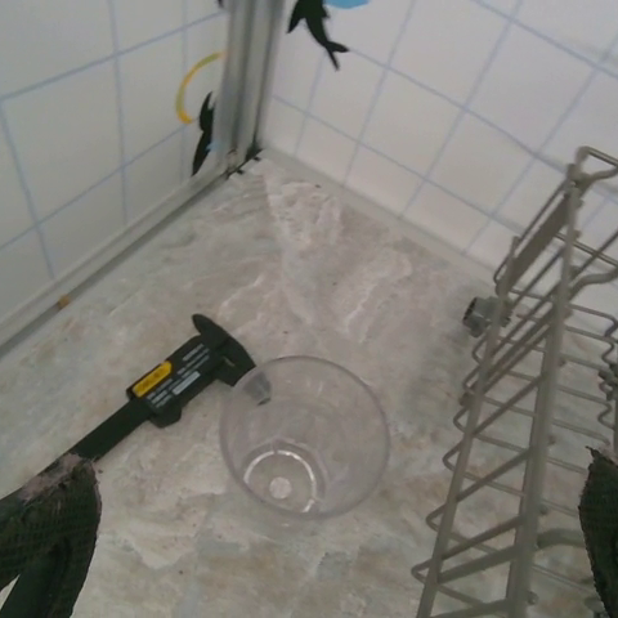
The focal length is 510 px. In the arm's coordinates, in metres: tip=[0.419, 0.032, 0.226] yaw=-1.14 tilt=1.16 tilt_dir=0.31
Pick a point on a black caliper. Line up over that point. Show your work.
Black caliper: pixel (169, 384)
Spot straight below the gripper: below the picture
Offset right in the picture: about -0.056 m
Offset up in the picture: about 0.127 m
Picture right, in the arm's axes = (cos(yaw), sin(yaw)) = (cos(-1.14), sin(-1.14)) = (0.418, -0.909)
Picture up, in the arm's axes = (-sin(yaw), cos(yaw)) = (0.909, 0.418)
Move = offset right * picture right + offset up * picture up = -0.056 * (0.418, -0.909) + 0.127 * (0.909, 0.418) = (0.092, 0.104) m
Target = tip + move = (0.419, 0.032) + (0.092, 0.104) = (0.511, 0.136) m
Length of the move = sqrt(0.092^2 + 0.104^2) = 0.139 m
Lined up before moving (within 0.02 m)? 0.139 >= 0.02, so no
